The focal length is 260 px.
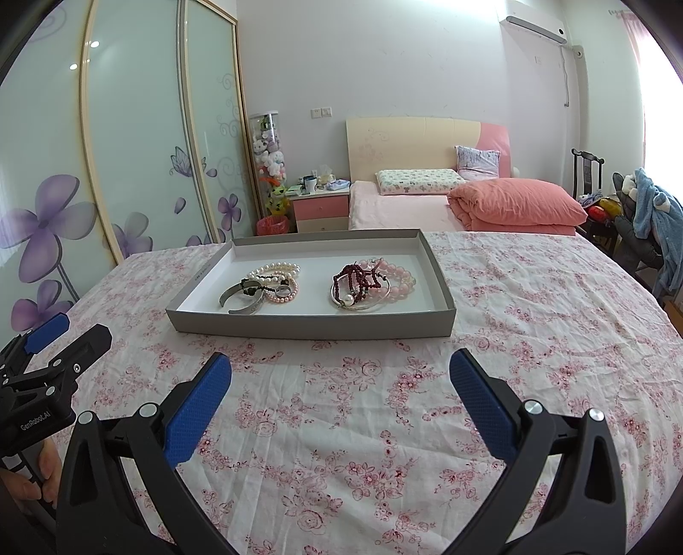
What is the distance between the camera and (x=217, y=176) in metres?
1.612

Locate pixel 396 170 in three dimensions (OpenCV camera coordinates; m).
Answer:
(0.449, -0.854, 1.965)

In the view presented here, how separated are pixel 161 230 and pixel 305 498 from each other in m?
1.391

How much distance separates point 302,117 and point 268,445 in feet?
7.662

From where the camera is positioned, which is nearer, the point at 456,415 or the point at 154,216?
the point at 456,415

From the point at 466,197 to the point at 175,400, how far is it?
1.413 meters

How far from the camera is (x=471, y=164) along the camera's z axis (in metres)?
1.848

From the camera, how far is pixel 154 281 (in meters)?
0.412

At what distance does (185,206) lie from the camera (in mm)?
1317

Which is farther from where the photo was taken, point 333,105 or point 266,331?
point 333,105

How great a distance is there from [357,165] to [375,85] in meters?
0.749

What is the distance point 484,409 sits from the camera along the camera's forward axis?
0.068 metres

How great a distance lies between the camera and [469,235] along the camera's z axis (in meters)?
0.450

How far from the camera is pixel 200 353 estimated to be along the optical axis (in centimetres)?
25.5

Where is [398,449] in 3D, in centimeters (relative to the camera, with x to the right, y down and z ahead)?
(4.1, 12.3, 15.6)

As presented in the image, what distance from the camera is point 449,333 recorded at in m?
0.243

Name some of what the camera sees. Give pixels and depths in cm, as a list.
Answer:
- floral cloth (342, 427): 17.8 cm
- grey tray (307, 327): 25.2 cm

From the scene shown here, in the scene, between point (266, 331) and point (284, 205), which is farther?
point (284, 205)
